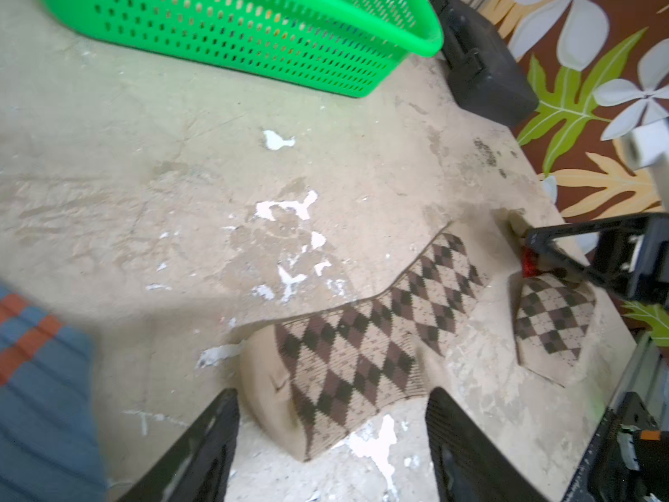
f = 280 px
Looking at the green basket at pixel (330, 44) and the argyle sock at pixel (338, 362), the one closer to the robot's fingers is the argyle sock.
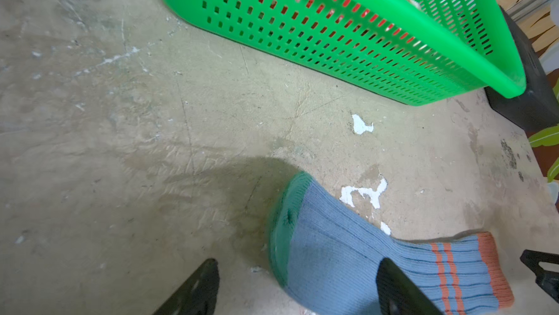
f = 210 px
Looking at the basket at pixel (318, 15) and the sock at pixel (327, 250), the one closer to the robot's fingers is the sock.
